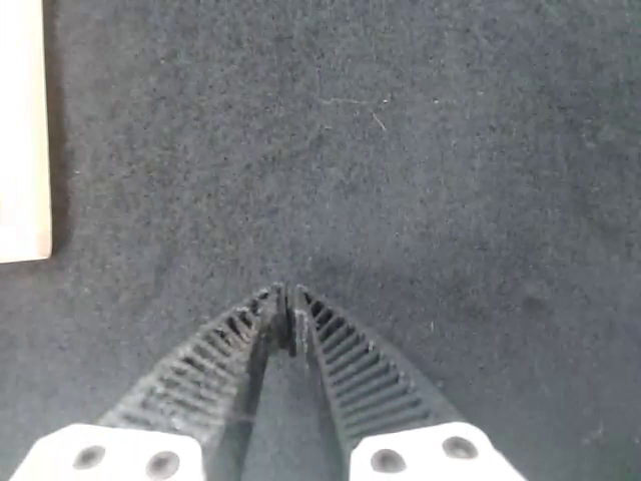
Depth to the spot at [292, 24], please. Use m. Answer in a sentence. The camera is separated from the spot at [292, 24] by 0.164 m.
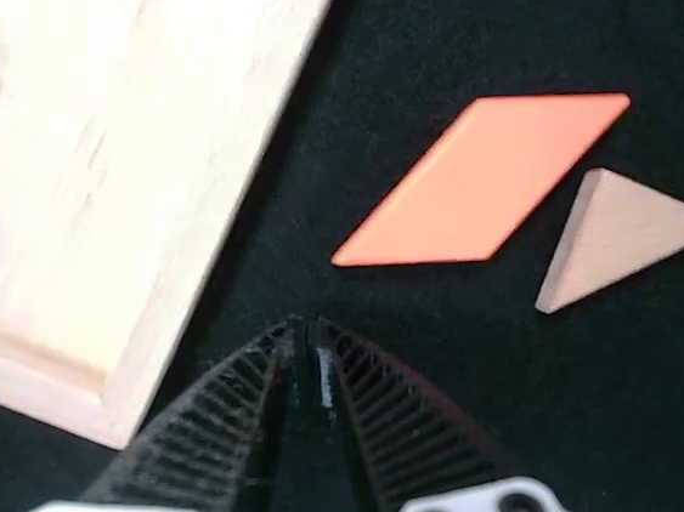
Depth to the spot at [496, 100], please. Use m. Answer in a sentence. The camera is separated from the spot at [496, 100] by 0.126 m.
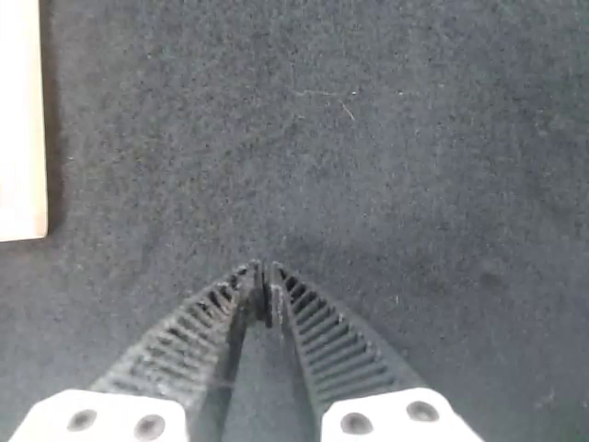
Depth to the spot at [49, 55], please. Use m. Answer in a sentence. The camera is separated from the spot at [49, 55] by 0.162 m.
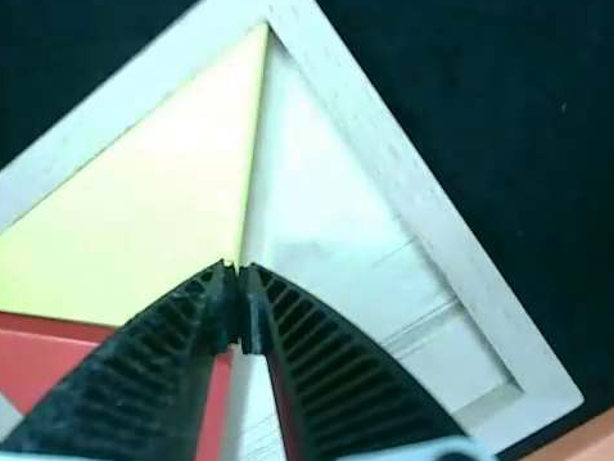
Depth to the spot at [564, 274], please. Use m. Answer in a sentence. The camera is separated from the spot at [564, 274] by 0.147 m.
